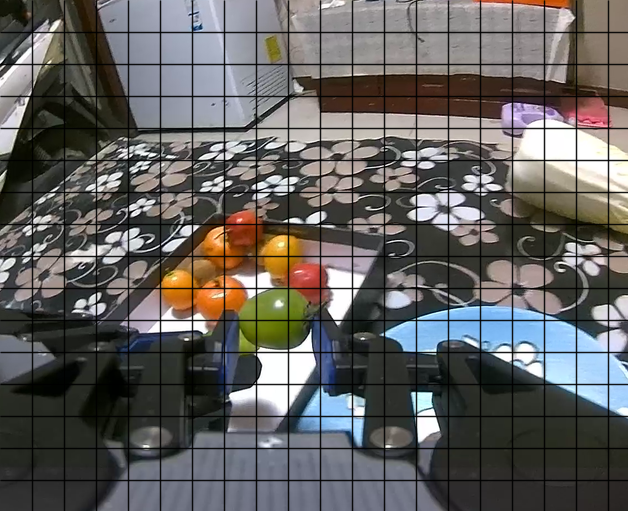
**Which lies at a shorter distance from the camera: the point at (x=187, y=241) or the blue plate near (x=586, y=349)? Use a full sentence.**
Between the point at (x=187, y=241) and the blue plate near (x=586, y=349), the one closer to the camera is the blue plate near (x=586, y=349).

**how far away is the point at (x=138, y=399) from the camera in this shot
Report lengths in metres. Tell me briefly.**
The depth of the point at (x=138, y=399) is 0.07 meters.

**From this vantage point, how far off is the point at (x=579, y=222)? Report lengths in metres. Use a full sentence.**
From the look of it, the point at (x=579, y=222) is 0.35 meters from the camera.

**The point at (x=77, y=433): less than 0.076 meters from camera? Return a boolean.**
true

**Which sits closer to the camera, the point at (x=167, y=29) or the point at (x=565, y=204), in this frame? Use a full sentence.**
Depth-wise, of the point at (x=167, y=29) and the point at (x=565, y=204), the nearer is the point at (x=565, y=204).

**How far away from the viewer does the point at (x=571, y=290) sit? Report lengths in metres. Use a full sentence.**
The distance between the lens and the point at (x=571, y=290) is 0.29 meters.

